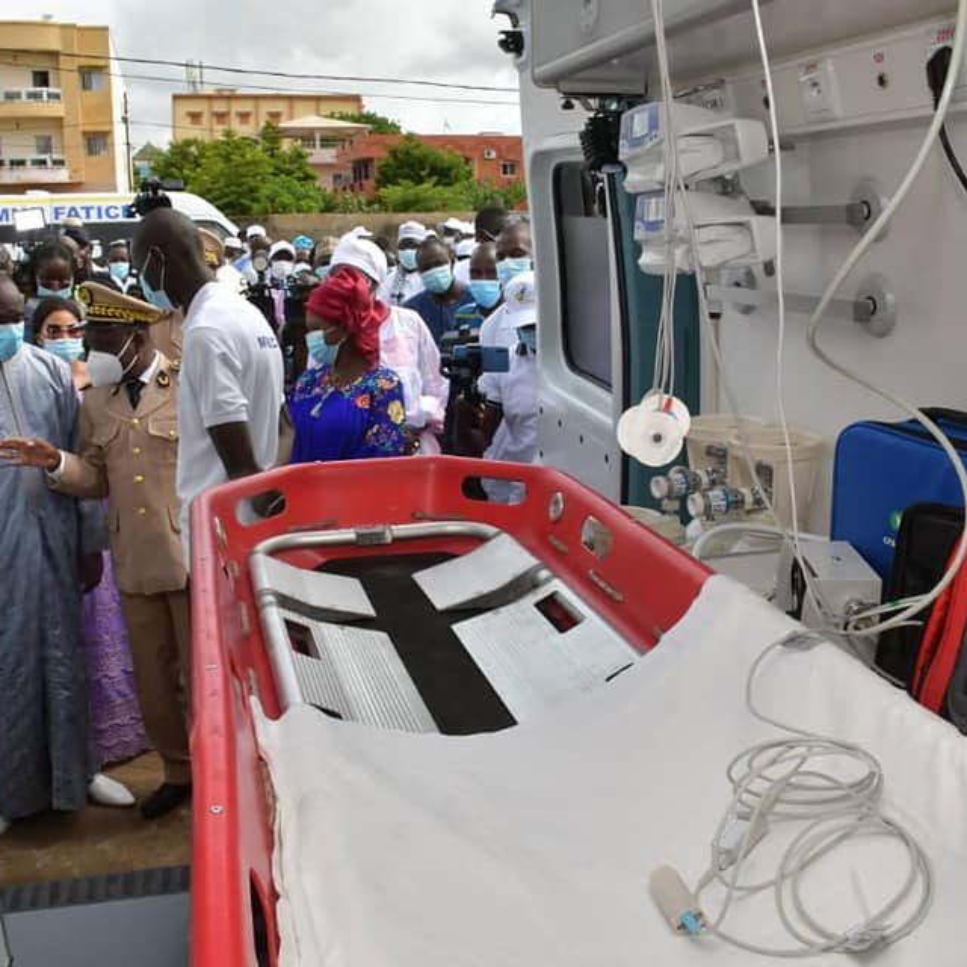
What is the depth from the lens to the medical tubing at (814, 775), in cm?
121.2
